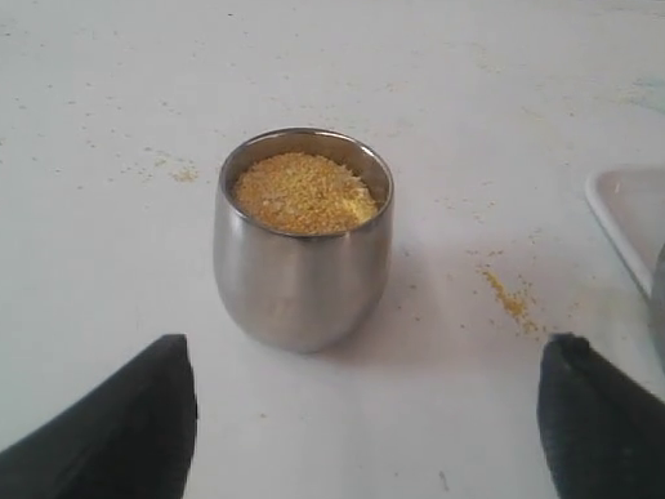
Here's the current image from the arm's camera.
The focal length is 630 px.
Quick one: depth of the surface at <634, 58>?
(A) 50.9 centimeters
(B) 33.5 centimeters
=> A
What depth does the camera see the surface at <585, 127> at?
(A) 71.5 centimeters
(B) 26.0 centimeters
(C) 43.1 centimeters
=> C
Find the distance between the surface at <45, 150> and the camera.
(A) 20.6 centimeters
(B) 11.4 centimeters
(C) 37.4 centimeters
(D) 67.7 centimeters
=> C
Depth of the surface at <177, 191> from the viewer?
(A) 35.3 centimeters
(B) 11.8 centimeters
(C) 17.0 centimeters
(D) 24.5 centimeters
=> A
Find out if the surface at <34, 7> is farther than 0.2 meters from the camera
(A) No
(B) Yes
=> B
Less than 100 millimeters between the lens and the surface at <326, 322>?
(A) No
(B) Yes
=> A
